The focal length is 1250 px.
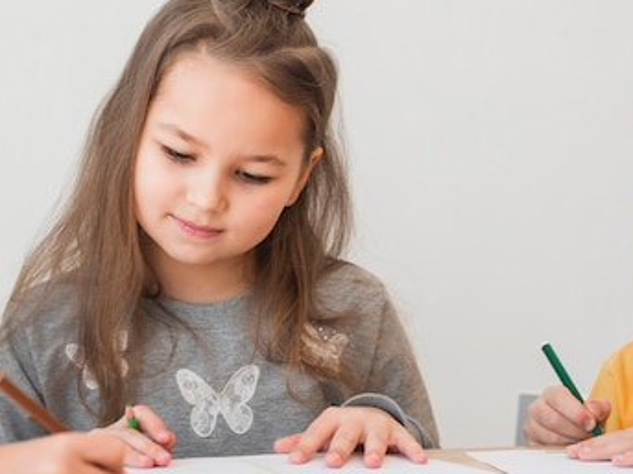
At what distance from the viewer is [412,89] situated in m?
1.97

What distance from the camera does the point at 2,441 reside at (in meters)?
1.24

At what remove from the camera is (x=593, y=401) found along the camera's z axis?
4.00 feet

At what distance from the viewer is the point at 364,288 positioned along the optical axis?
56.2 inches

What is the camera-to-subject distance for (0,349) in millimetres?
1288

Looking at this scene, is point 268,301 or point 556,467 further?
point 268,301

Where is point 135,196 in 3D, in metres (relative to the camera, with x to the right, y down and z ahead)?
(-0.19, -0.04, 1.28)

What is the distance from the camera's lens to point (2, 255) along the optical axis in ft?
6.13

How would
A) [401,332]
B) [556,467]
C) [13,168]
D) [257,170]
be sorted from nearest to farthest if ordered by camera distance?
1. [556,467]
2. [257,170]
3. [401,332]
4. [13,168]

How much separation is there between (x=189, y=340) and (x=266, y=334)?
8cm

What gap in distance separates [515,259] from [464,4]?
414mm

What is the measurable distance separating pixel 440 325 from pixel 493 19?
49 cm

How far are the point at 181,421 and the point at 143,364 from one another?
73 millimetres

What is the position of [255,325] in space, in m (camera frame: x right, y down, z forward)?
(-0.07, 0.09, 1.34)

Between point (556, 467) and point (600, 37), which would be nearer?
point (556, 467)

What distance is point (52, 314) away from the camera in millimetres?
1305

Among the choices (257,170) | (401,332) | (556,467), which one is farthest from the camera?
(401,332)

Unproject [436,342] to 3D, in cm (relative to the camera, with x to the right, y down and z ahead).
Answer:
(19, 17, 202)

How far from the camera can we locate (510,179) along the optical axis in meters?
2.02

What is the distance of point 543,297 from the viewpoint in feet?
6.75

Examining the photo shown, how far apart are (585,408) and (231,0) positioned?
55cm

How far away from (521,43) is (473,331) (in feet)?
1.53
